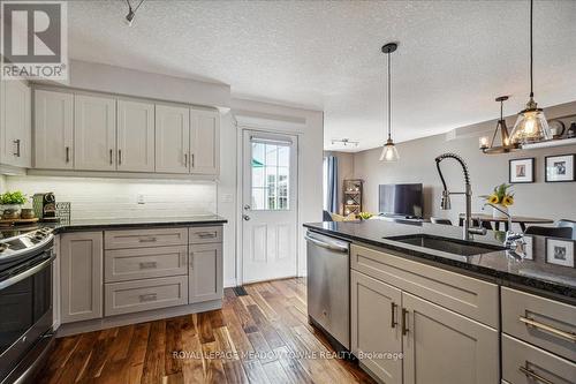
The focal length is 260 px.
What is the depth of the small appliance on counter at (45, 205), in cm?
234.8
